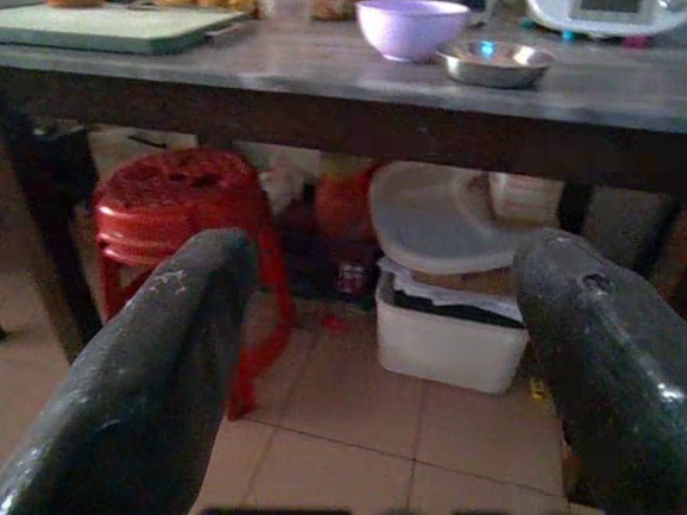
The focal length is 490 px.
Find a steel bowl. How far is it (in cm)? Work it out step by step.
Pixel: (470, 66)
Opposite edges: (443, 58), (547, 70)
Size in pixels = √((547 - 443)² + (70 - 58)²) = 105 px
True size ≈ 10.5 cm
Distance from the camera = focal length · true size / size in pixels = 490 · 10.5 / 105 = 49.0 cm
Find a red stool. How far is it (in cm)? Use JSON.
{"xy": [169, 196], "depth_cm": 76.5}
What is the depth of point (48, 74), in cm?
58.3
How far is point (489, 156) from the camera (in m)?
0.51
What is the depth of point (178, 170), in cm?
83.8
